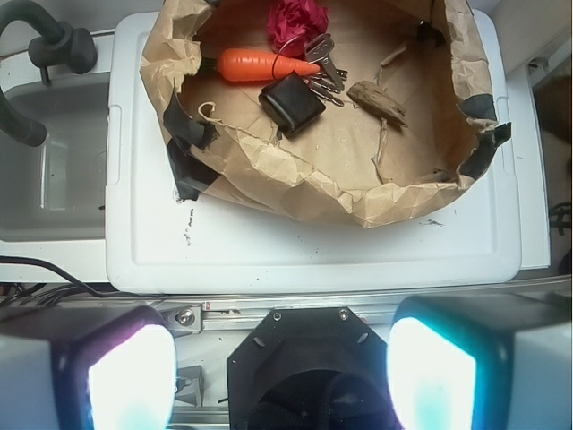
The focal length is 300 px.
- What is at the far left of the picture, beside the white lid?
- A grey sink with a faucet
- The spot at pixel (326, 305) is less than 440 millimetres from camera, true? (Y/N)
- Y
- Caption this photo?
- A robot gripper hovers near an open paper bag holding keys and other small items beside a sink.
- Camera distance of the spot at pixel (385, 297)?
- About 290 millimetres
- The point at (292, 104) is how far from the camera?
- About 271 millimetres
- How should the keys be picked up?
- Pinch the key's head gently
- Depth to the spot at pixel (551, 277), please.
- About 292 millimetres
